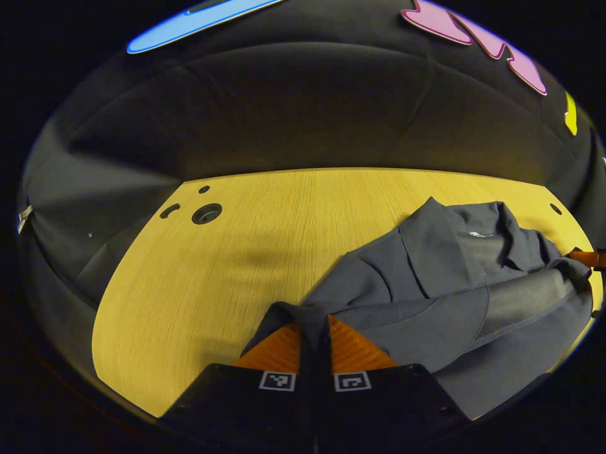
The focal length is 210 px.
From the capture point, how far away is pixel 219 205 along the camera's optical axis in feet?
1.035

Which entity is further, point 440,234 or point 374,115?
point 374,115

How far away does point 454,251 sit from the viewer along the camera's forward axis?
18.0cm

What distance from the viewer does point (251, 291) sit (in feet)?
0.630

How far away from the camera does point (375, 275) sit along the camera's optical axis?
0.180 m

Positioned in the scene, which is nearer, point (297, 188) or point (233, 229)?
point (233, 229)

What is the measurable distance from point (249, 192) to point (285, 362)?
1.000ft

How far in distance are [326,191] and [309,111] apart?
5.70 inches

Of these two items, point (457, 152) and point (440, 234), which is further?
point (457, 152)

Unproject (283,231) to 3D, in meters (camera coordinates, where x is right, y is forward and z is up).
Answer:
(-0.025, 0.254, -0.006)

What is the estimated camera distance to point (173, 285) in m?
0.204

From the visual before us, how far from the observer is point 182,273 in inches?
8.55

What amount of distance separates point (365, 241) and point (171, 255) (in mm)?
264

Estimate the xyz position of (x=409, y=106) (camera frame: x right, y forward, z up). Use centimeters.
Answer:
(15.6, 22.1, 20.8)

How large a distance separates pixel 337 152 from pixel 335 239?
7.47 inches

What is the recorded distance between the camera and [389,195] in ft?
0.938

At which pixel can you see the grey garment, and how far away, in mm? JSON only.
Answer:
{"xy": [450, 284], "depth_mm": 160}

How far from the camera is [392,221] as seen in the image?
0.245 m
